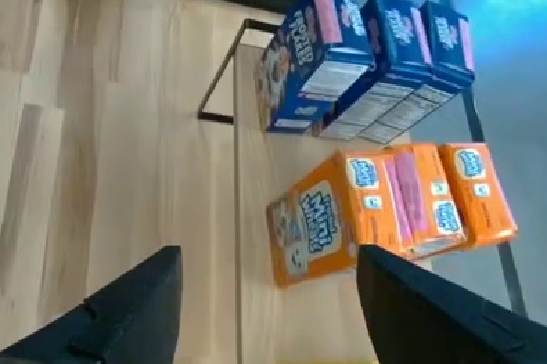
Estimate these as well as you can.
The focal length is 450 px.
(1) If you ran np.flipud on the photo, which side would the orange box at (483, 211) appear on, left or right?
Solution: right
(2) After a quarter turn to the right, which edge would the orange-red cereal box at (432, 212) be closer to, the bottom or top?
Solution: bottom
